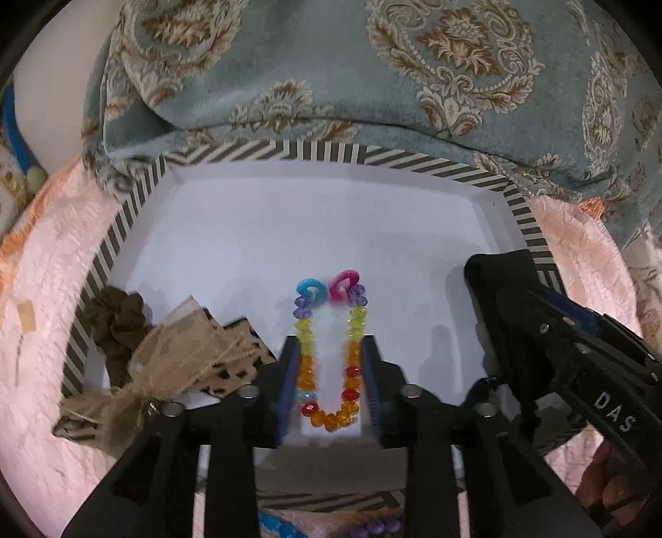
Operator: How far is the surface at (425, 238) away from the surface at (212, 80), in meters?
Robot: 0.265 meters
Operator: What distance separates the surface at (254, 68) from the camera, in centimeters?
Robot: 18.4 centimeters
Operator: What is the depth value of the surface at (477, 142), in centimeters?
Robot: 21.7 centimeters
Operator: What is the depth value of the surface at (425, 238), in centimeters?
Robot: 18.2 centimeters
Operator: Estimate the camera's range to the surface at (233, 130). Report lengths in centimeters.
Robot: 21.6 centimeters
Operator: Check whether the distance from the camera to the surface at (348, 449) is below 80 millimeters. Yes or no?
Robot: no
